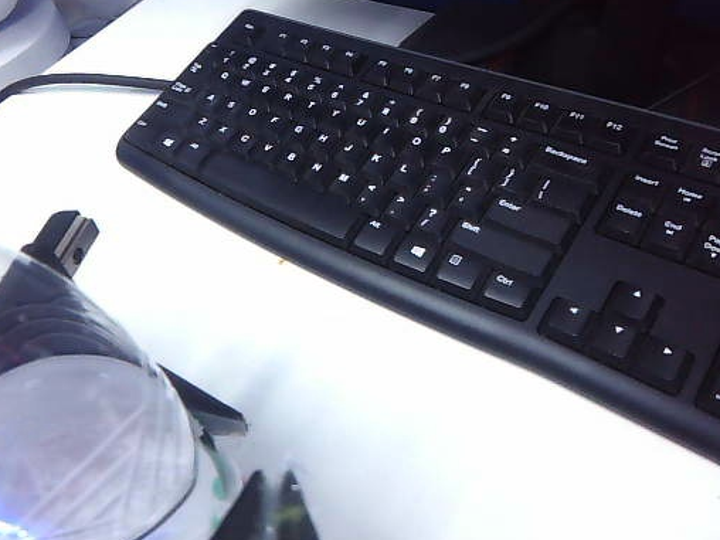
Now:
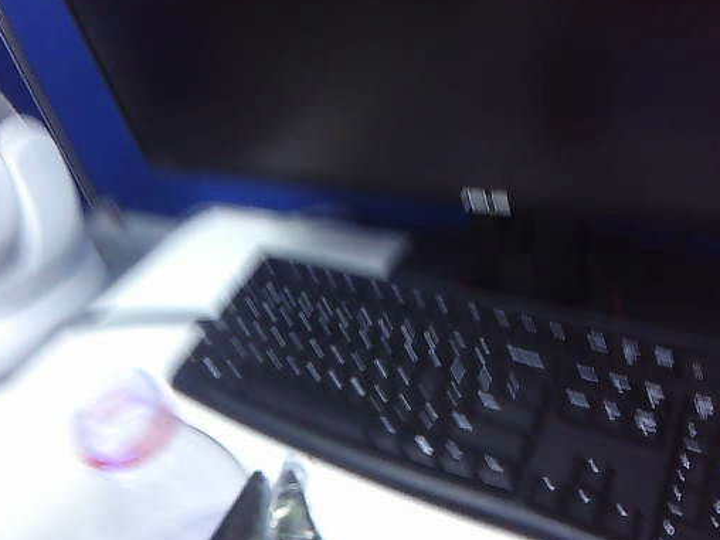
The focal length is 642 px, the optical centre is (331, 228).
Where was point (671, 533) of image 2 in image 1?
out of view
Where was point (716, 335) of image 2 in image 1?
out of view
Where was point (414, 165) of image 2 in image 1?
out of view
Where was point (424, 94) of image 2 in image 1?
out of view
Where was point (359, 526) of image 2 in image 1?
[324, 335]
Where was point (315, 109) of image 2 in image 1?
out of view
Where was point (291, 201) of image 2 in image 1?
out of view
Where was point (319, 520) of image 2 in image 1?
[277, 325]
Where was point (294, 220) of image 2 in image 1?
out of view
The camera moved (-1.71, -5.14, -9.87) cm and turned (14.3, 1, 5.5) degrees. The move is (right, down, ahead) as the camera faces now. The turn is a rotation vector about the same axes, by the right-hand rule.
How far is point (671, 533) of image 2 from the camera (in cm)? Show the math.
Match in image 1: out of view, so can't triangulate
Depth by eye: about 32.7 cm
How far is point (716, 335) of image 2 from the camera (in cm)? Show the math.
Match in image 1: out of view, so can't triangulate
Depth by eye: about 42.7 cm
